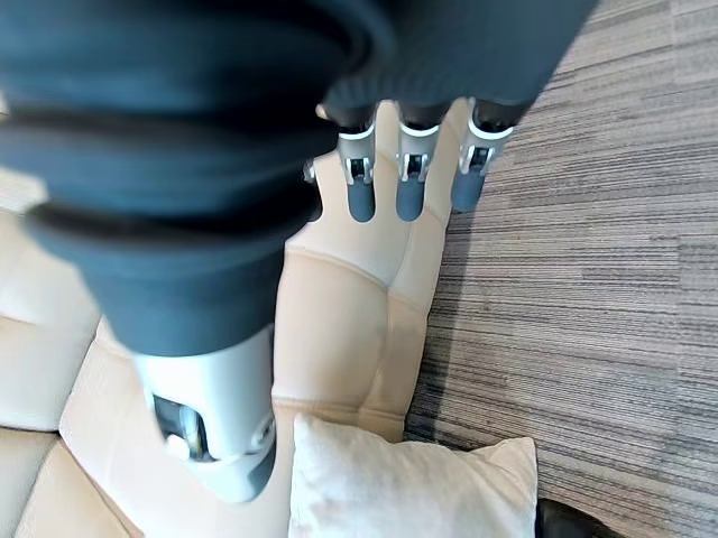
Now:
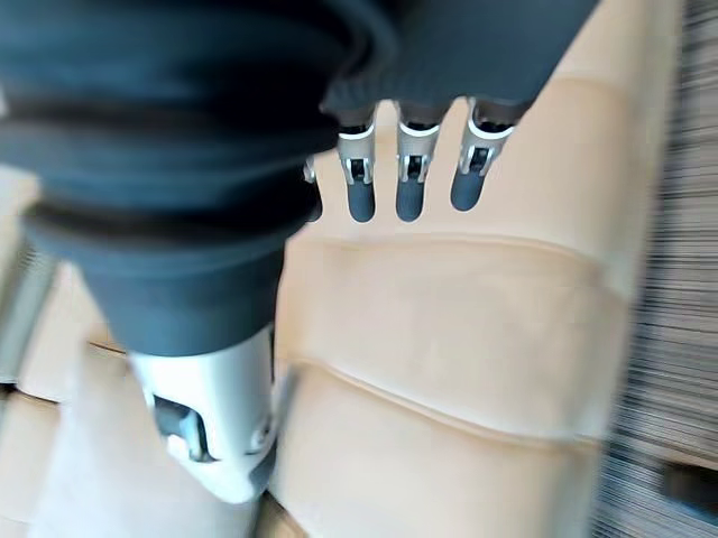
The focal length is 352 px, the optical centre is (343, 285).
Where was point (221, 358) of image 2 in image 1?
on the gripper
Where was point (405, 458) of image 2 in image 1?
hidden
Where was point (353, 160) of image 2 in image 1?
on the gripper
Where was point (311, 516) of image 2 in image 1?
[131, 489]
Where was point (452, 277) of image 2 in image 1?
hidden
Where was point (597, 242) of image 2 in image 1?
[365, 251]
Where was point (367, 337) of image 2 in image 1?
hidden
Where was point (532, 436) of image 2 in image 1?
[300, 393]
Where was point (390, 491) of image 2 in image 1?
hidden
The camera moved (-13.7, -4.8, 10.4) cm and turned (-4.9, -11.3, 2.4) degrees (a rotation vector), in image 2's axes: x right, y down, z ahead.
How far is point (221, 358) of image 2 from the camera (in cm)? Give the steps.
Match in image 1: it moves with the camera, so can't triangulate
Depth ≈ 6.9 cm
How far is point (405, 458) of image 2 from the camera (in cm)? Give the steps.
Match in image 1: hidden, so can't triangulate
Depth ≈ 37.6 cm
